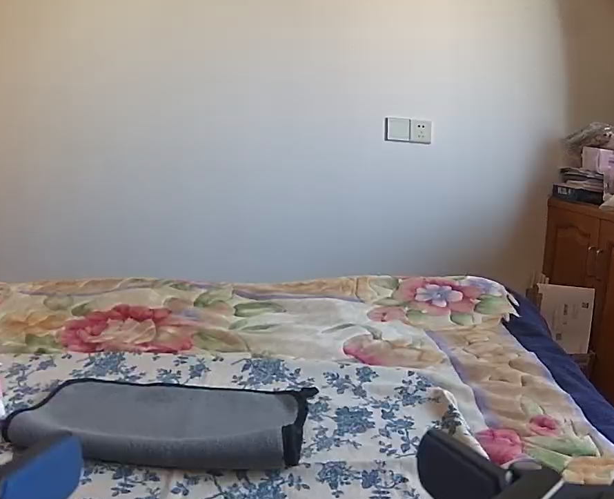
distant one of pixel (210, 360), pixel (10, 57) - Pixel (10, 57).
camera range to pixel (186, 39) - 1.69 m.
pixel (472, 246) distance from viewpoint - 1.83 m.
